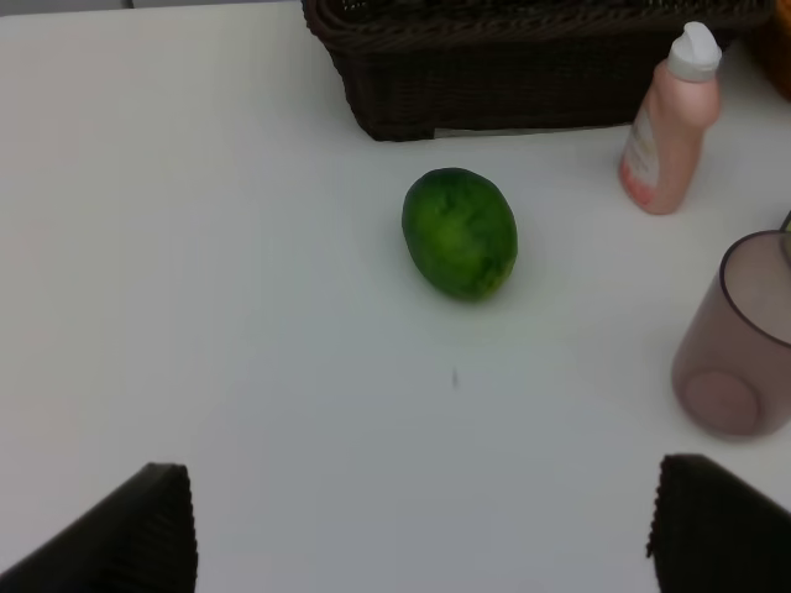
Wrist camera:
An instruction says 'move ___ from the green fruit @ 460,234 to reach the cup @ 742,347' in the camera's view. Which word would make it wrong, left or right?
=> left
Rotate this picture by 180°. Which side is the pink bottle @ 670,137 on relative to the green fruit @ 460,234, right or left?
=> left
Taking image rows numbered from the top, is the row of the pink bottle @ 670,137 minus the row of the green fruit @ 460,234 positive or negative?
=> negative
